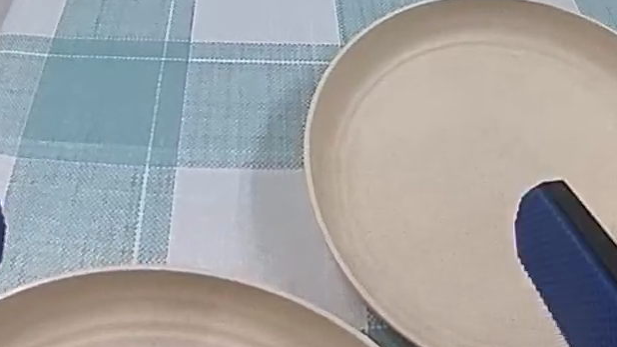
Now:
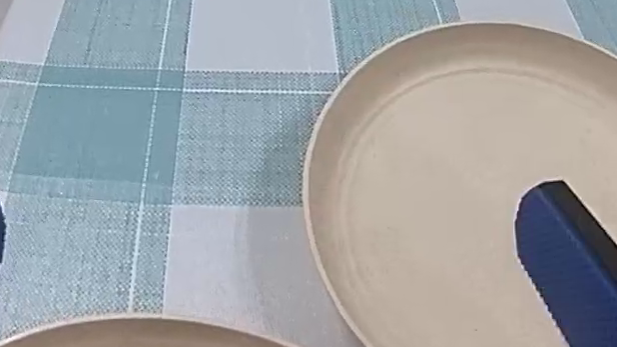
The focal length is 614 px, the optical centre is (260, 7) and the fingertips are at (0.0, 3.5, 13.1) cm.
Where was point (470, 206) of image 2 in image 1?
[469, 169]
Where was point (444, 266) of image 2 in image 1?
[444, 227]
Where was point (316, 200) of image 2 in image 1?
[318, 163]
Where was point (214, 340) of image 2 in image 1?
[215, 292]
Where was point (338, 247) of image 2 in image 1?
[339, 208]
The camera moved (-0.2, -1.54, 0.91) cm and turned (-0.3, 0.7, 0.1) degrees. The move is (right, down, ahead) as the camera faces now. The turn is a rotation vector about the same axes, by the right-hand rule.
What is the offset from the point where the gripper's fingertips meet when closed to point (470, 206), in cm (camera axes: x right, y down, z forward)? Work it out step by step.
Same point in image 1: (469, 169)
Lens distortion: too large to triangulate
Depth ≈ 24.6 cm
Right of the camera ≈ 9.1 cm
Down from the camera ≈ 8.6 cm
From the fingertips = (right, down, depth) − fingertips = (9.1, 8.6, 24.6) − (0.0, 3.5, 13.1) = (9.1, 5.1, 11.5) cm
Between the fingers? no
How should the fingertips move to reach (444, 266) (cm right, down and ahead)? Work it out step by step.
Same point in image 1: (444, 227)
Lens distortion: too large to triangulate
Depth ≈ 22.6 cm
Right of the camera ≈ 7.5 cm
Down from the camera ≈ 10.5 cm
From the fingertips = (right, down, depth) − fingertips = (7.5, 10.5, 22.6) − (0.0, 3.5, 13.1) = (7.5, 7.0, 9.5) cm
Between the fingers? no
